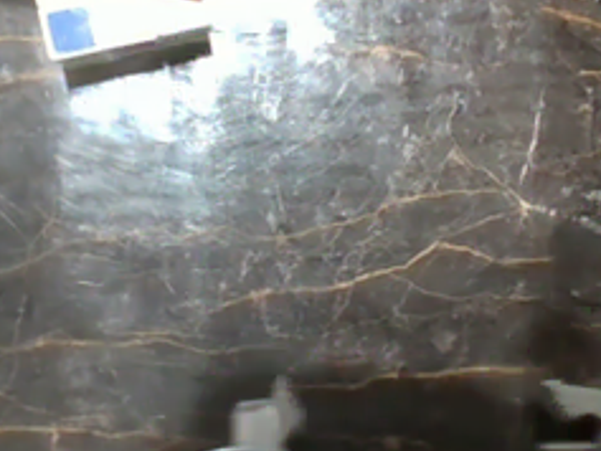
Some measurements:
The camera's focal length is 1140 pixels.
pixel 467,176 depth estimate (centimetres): 43.8
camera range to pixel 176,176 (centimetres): 42.9
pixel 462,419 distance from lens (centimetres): 44.4
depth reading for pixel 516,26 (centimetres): 43.6
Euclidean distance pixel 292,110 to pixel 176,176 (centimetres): 5.1
